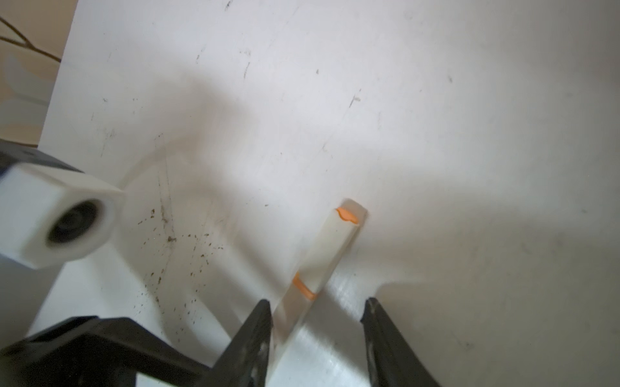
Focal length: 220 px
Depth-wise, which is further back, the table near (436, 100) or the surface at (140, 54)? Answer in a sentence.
For the table near (436, 100) versus the surface at (140, 54), the deeper object is the surface at (140, 54).
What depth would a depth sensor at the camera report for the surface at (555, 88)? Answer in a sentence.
The range from the camera to the surface at (555, 88) is 7.7 centimeters.
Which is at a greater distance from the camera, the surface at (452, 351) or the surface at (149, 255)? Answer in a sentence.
As for the surface at (452, 351) and the surface at (149, 255), the farther away is the surface at (149, 255).
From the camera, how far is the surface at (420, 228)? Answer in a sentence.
Measured from the camera, the surface at (420, 228) is 9.1 centimeters away.
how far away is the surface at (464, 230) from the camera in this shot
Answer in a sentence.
From the viewpoint of this photo, the surface at (464, 230) is 8.5 centimeters away.
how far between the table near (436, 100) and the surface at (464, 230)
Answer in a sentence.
The direct distance between the table near (436, 100) and the surface at (464, 230) works out to 5.1 centimeters.
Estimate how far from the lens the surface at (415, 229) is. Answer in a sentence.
The camera's distance to the surface at (415, 229) comes out to 9.2 centimeters.
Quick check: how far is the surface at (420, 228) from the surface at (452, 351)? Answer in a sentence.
From the surface at (420, 228) to the surface at (452, 351) it is 4.4 centimeters.
